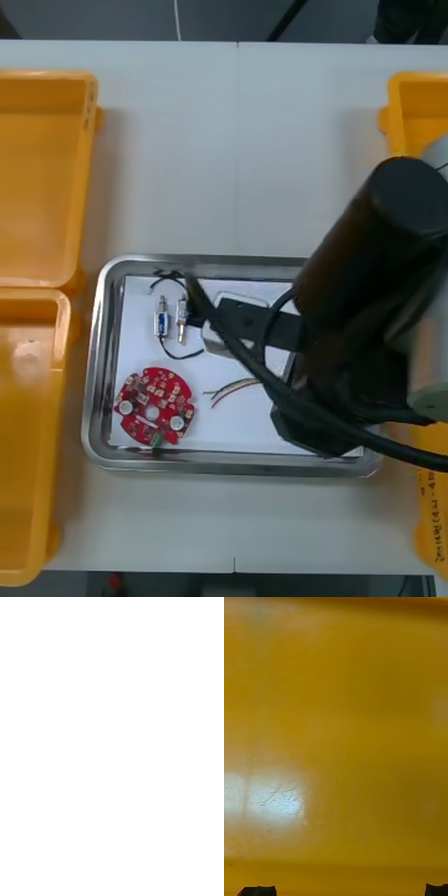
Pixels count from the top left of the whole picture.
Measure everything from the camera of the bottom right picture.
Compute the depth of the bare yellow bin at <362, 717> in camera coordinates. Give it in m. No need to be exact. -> 0.23 m
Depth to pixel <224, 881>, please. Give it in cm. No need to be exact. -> 30 cm
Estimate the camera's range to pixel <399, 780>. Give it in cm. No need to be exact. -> 26 cm
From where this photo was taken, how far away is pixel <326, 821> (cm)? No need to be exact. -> 27 cm
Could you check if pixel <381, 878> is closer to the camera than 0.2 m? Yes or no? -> No
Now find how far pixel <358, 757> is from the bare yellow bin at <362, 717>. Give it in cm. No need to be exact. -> 3 cm
